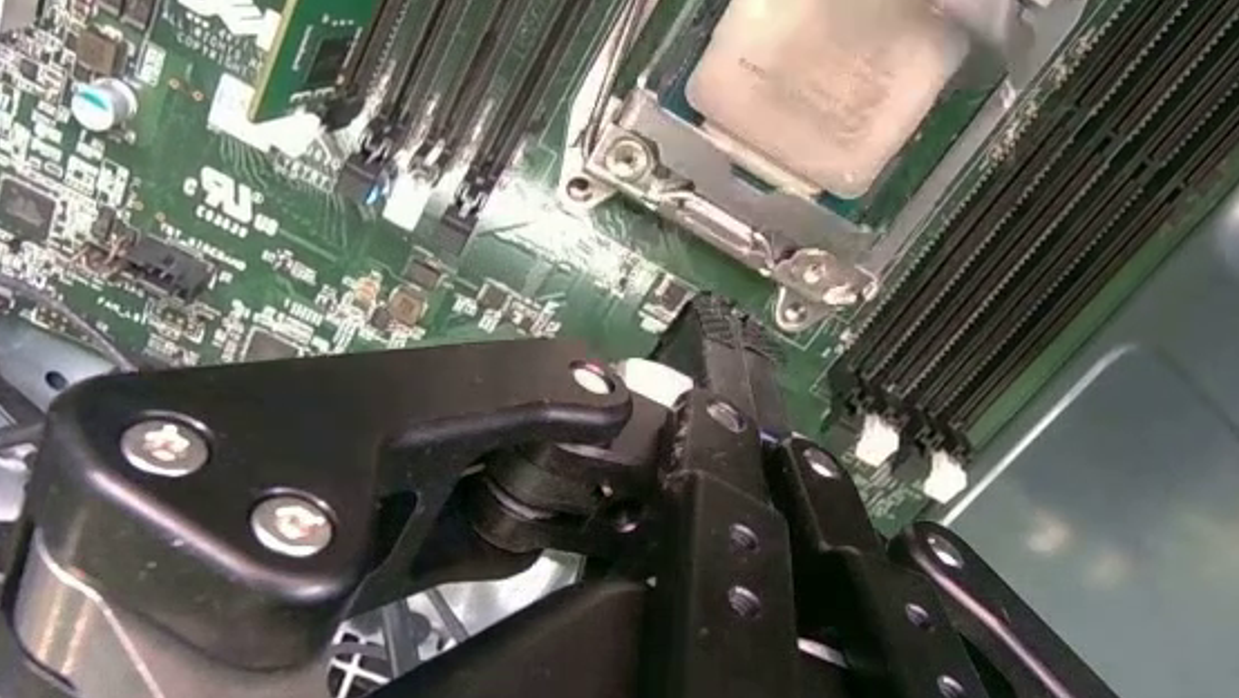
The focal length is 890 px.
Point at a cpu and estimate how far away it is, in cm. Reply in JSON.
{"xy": [837, 63], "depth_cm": 16.6}
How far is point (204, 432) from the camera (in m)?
0.073
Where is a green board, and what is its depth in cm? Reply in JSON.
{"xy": [188, 186], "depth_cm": 18.9}
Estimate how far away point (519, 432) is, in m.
0.101
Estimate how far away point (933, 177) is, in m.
0.184
